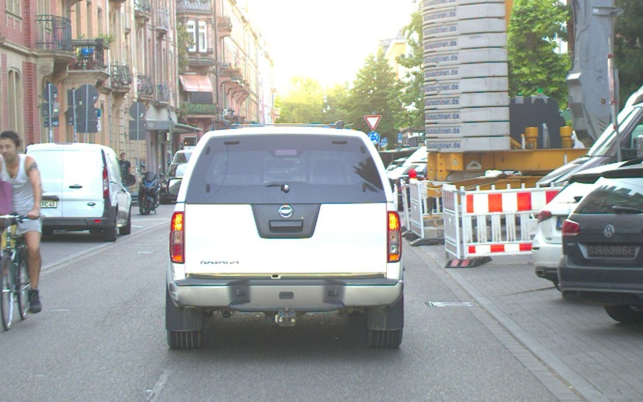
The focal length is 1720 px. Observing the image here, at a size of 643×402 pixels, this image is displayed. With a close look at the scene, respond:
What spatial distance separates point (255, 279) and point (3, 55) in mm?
30189

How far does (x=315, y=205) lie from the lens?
1240cm

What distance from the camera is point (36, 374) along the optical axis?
474 inches

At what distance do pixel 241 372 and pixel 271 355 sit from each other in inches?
39.4

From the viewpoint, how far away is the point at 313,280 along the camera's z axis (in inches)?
496

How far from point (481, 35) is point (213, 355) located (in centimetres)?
1944

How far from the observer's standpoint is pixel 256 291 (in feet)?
40.9

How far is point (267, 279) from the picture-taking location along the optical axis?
494 inches

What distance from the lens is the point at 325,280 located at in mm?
12576

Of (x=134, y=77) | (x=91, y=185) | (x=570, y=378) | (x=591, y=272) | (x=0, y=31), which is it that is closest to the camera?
(x=570, y=378)

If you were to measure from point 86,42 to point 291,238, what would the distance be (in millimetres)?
37866

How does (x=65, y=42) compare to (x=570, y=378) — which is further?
(x=65, y=42)

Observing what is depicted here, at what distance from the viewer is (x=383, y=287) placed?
40.9 feet

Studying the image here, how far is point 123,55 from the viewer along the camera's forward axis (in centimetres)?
6502

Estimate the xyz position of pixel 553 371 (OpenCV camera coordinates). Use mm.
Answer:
(1658, 1208, 12300)

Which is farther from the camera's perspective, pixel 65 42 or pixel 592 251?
pixel 65 42

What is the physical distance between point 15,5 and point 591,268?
1212 inches

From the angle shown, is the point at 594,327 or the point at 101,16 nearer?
the point at 594,327

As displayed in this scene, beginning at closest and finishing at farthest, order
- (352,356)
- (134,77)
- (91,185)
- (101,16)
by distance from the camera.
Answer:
1. (352,356)
2. (91,185)
3. (101,16)
4. (134,77)

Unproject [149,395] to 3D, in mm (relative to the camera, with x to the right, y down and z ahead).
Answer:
(-1098, 1232, 11023)

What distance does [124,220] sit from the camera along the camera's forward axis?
31.3 m

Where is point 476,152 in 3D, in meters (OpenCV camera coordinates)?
(2.93, -0.90, 32.44)

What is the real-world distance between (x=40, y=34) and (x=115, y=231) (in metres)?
16.3
